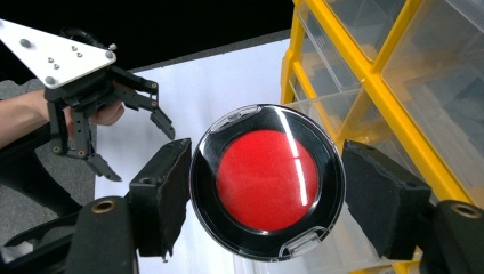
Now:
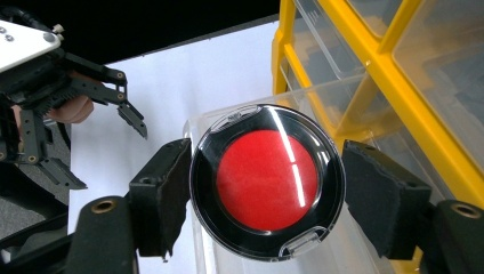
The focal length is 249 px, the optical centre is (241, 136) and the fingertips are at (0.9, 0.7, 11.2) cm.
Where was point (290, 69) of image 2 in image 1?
[298, 82]
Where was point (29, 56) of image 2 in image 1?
[93, 69]
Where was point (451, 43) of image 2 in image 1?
[424, 68]
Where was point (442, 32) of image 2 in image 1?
[418, 59]
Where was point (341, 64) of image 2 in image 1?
[342, 79]
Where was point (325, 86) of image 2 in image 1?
[328, 97]
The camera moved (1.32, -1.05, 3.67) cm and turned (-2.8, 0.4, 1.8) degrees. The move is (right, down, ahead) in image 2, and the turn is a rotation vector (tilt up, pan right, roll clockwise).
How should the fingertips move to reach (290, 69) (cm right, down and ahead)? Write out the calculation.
Same point in image 1: (298, 82)
Lens distortion: small
Without the rotation = (298, 82) rotated by (2.8, -0.4, -1.8) degrees = (295, 67)
Parallax in x = 295 - 290 = 5 px, too small to triangulate
Depth ≈ 27.5 cm
Right of the camera = (x - centre x) × depth / focal length = (290 - 241) × 27.5 / 249 = 5.4 cm
Down from the camera = (y - centre y) × depth / focal length = (69 - 136) × 27.5 / 249 = -7.4 cm
Offset = (right, down, depth) - fingertips = (5.4, -7.4, 27.5) - (0.9, 0.7, 11.2) = (4.5, -8.1, 16.3) cm
Would the fingertips close on that exact spot? no
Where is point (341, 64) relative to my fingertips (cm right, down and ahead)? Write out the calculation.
Same point in image 1: (342, 79)
Lens distortion: small
Without the rotation = (342, 79) rotated by (2.8, -0.4, -1.8) degrees = (339, 63)
Parallax in x = 339 - 341 = -2 px, too small to triangulate
Depth ≈ 16.4 cm
Right of the camera = (x - centre x) × depth / focal length = (341 - 241) × 16.4 / 249 = 6.6 cm
Down from the camera = (y - centre y) × depth / focal length = (64 - 136) × 16.4 / 249 = -4.7 cm
Offset = (right, down, depth) - fingertips = (6.6, -4.7, 16.4) - (0.9, 0.7, 11.2) = (5.7, -5.4, 5.2) cm
Would the fingertips close on that exact spot? no
